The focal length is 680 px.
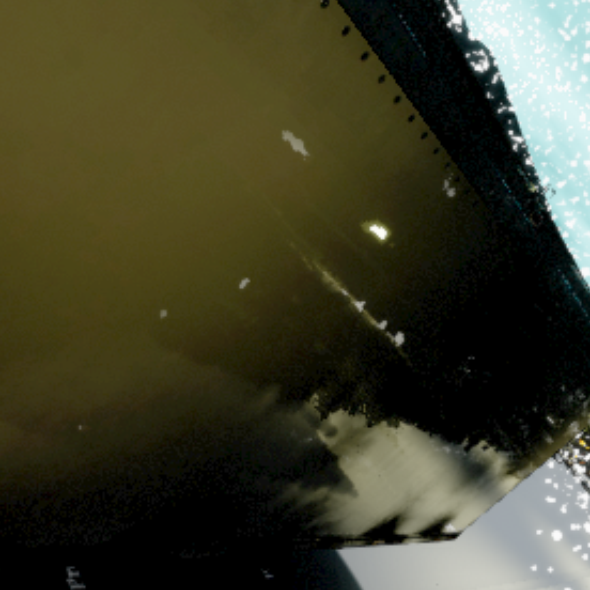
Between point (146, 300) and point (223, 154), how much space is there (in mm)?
582

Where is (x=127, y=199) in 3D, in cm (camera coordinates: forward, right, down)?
(213, -47, -26)

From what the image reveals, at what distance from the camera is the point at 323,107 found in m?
2.27

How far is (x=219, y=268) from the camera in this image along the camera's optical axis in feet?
8.26

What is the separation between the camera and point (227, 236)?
2.43 m

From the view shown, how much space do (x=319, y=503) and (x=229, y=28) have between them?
3.43 meters

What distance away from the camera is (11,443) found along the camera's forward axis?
2.58 metres

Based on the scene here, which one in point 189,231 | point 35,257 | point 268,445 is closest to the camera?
point 35,257

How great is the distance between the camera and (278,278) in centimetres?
273

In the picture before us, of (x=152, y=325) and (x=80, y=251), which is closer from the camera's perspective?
(x=80, y=251)

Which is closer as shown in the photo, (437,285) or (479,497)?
(437,285)

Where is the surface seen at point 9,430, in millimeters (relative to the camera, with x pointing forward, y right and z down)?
(2532, -1002, 502)

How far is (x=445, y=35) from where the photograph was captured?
7.69ft

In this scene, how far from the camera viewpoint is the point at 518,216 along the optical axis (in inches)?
130

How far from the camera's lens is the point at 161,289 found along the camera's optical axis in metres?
2.44

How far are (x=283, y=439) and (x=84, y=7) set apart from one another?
95.7 inches

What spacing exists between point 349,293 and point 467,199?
2.15ft

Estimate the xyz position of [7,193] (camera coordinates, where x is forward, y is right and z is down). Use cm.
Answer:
(193, -73, -24)

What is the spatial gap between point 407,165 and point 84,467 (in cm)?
179

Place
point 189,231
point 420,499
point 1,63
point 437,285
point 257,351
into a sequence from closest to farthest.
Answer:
point 1,63 < point 189,231 < point 257,351 < point 437,285 < point 420,499

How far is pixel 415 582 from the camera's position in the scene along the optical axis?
1000cm

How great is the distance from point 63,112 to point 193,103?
35cm

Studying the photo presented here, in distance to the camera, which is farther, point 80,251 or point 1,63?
point 80,251
